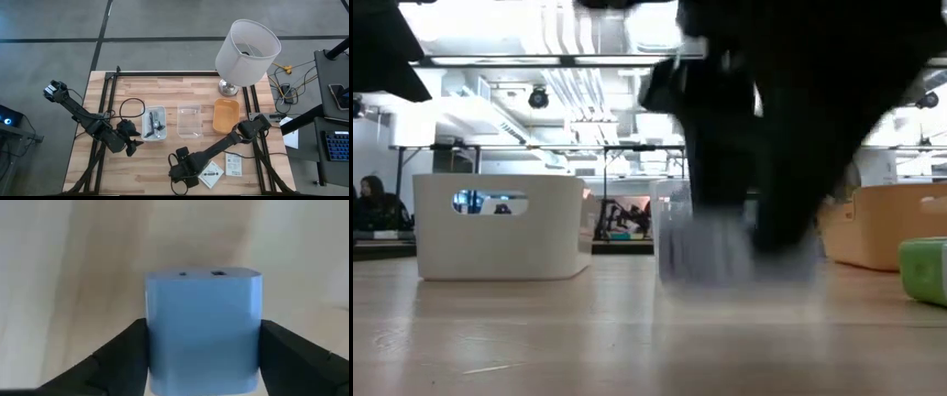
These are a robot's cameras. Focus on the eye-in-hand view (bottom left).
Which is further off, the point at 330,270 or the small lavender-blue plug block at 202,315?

The point at 330,270

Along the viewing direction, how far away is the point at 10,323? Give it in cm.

12.9 centimeters

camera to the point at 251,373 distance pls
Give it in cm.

9.7 centimeters

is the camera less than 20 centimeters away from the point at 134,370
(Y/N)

Y

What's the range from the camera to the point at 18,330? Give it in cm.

13.0 centimeters

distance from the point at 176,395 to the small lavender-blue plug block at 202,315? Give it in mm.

31 millimeters

